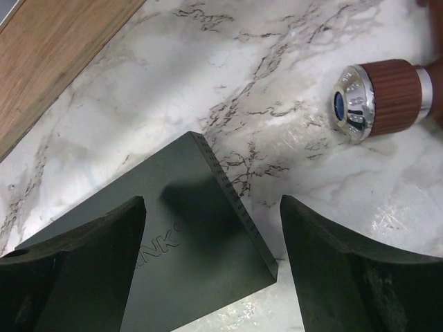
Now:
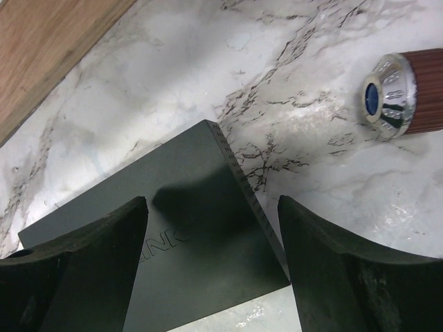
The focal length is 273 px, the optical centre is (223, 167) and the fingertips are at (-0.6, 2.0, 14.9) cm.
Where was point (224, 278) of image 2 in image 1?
[214, 279]
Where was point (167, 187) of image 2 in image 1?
[157, 194]
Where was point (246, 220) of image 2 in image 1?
[231, 223]
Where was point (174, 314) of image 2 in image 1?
[168, 317]
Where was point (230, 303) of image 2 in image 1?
[221, 303]
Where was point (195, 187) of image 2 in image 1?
[184, 194]
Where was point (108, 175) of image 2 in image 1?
[101, 187]
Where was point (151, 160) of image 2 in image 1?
[141, 170]
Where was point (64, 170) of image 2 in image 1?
[59, 185]
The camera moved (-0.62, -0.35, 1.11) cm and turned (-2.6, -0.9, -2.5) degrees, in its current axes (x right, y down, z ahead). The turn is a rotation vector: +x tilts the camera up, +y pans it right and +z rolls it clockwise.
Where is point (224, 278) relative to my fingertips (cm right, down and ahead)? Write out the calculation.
Match in image 1: (214, 279)
Lens distortion: small
Without the rotation = (214, 279) rotated by (2.6, 0.9, 2.5) degrees = (214, 264)
Shift in y = 264 - 278 = -14 px
Pixels from centre = 264 - 167 = 97 px
Depth = (focal length * move down - pixels from centre * move ahead) / shift = (273 * (-0.35) - 97 * 1.11) / (-14) = (-95.55 - 107.67) / (-14) = -203.22 / (-14) = 14.5 cm
Right of the camera = (x - centre x) * depth / focal length = (224 - 223) * 14.5 / 273 = 0.1 cm
Down from the camera = (y - centre y) * depth / focal length = (278 - 167) * 14.5 / 273 = 5.9 cm
Offset = (right, down, depth) - fingertips = (0.1, 5.9, 14.5) - (-0.6, 2.0, 14.9) = (0.7, 3.9, -0.4) cm
Would closing now pinch that exact spot? no
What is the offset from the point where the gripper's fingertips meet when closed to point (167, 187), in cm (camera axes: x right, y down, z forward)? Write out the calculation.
Match in image 1: (157, 194)
Lens distortion: small
Without the rotation = (157, 194) rotated by (2.6, 0.9, 2.5) degrees = (161, 179)
Shift in y = 179 - 187 = -8 px, too small to triangulate
Estimated depth: about 15.4 cm
Right of the camera = (x - centre x) * depth / focal length = (167 - 223) * 15.4 / 273 = -3.2 cm
Down from the camera = (y - centre y) * depth / focal length = (187 - 167) * 15.4 / 273 = 1.1 cm
Offset = (right, down, depth) - fingertips = (-3.2, 1.1, 15.4) - (-0.6, 2.0, 14.9) = (-2.6, -0.9, 0.5) cm
Would closing now pinch that exact spot? maybe
